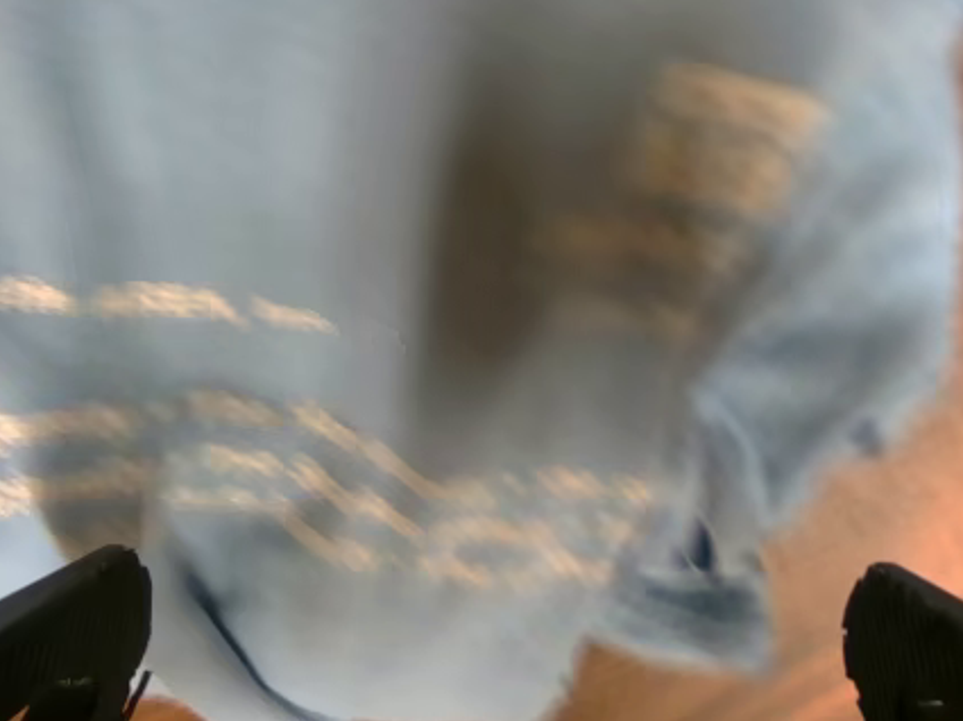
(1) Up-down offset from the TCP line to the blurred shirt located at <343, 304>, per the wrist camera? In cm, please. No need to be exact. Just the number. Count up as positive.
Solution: +1
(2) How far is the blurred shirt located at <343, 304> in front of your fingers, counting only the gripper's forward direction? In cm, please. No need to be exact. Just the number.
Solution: 6
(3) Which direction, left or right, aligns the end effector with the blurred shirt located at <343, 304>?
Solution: left
